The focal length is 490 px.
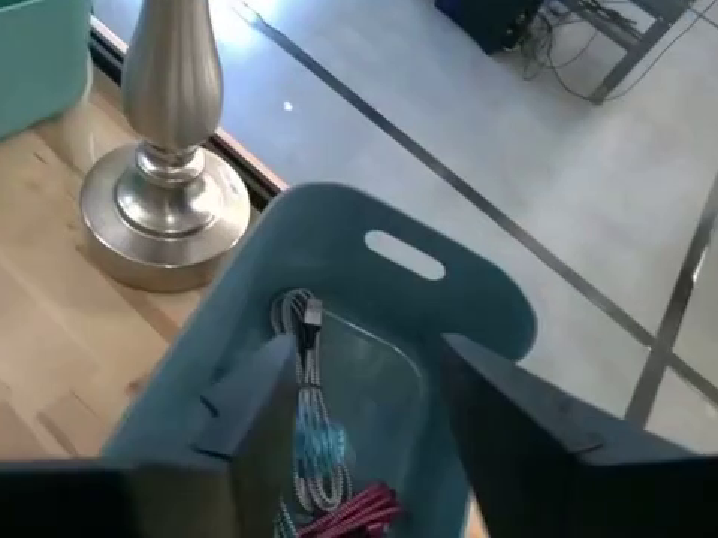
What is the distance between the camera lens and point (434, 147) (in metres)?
1.955

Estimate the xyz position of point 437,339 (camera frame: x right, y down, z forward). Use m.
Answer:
(0.058, 0.054, 0.369)

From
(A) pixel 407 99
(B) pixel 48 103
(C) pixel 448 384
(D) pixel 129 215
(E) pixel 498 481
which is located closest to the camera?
(E) pixel 498 481

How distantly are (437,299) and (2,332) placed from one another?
297 millimetres

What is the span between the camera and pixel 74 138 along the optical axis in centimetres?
40.0

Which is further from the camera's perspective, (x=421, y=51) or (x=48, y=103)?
(x=421, y=51)

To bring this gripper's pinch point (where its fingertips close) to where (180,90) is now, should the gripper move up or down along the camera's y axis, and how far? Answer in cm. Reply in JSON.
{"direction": "up", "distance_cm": 11.8}

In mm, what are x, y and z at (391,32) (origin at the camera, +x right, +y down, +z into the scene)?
(148, -1122, 2289)

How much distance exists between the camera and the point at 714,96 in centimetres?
324.6

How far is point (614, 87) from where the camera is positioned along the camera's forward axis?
2681 mm

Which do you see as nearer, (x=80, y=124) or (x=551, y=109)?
(x=80, y=124)

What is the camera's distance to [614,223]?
2.124m

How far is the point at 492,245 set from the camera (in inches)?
70.24

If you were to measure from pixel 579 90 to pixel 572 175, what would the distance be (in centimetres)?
66.9

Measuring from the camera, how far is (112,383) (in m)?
0.315

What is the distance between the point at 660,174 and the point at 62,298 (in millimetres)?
2800

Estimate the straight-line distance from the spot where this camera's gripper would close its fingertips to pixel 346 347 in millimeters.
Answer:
274

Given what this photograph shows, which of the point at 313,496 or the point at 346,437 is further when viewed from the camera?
the point at 346,437

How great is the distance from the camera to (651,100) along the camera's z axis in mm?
2886

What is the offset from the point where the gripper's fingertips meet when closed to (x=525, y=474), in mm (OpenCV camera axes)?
(20, 11, -39)

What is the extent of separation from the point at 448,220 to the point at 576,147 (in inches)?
38.95

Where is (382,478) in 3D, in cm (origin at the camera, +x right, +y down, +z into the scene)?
(1.5, 14.5, 33.5)

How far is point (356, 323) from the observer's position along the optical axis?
1.290 ft

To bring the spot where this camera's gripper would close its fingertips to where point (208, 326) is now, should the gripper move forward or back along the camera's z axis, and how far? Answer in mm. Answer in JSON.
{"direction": "forward", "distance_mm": 155}

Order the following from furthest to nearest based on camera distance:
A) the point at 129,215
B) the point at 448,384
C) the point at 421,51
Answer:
the point at 421,51 → the point at 129,215 → the point at 448,384

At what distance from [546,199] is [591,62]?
1246 millimetres

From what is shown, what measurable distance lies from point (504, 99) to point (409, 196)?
93.5 cm
